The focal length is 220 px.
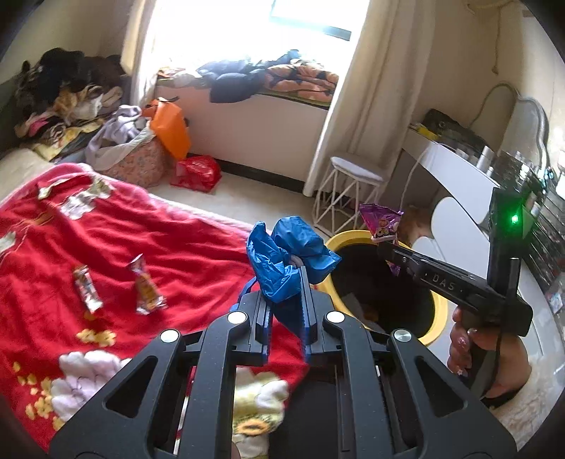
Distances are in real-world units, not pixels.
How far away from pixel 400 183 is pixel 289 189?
0.819 meters

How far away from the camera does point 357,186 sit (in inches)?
41.44

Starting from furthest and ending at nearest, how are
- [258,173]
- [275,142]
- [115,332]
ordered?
1. [258,173]
2. [275,142]
3. [115,332]

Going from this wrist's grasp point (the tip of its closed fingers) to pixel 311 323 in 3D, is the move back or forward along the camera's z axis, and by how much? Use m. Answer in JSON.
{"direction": "back", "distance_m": 0.057}

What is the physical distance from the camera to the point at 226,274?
300 millimetres

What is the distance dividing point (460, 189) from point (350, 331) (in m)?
0.813

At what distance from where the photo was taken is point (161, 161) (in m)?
1.275

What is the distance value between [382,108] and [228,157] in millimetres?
1143

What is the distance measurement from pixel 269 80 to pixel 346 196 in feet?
3.130

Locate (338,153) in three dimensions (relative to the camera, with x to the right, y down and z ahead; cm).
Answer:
(32.8, -41.8, 119.6)

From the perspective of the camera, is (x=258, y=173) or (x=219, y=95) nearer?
(x=219, y=95)

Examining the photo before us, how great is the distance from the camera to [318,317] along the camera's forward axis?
0.259 feet

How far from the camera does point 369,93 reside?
1039 mm

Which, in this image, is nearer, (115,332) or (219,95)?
(115,332)

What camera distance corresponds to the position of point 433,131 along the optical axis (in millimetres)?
1007

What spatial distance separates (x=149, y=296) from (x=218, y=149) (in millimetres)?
1509

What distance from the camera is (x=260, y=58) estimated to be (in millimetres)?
1215

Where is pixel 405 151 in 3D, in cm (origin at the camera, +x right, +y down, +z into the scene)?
(79.8, -47.6, 119.6)

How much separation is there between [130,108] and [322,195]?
1451 millimetres

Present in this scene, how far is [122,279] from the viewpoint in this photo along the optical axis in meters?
0.234

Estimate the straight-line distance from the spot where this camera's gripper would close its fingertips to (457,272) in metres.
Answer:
0.145

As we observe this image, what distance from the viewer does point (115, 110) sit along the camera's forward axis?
1110 mm

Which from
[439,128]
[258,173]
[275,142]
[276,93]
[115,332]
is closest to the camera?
[115,332]

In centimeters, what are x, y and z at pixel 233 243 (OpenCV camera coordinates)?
(-8.1, 3.0, 35.1)

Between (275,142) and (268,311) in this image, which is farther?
(275,142)

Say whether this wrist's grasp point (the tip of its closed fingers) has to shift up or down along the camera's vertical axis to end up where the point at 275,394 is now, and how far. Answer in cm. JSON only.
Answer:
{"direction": "down", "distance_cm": 14.7}

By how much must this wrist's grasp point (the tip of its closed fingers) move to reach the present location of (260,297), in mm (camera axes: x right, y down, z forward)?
(-10, -1, -34)
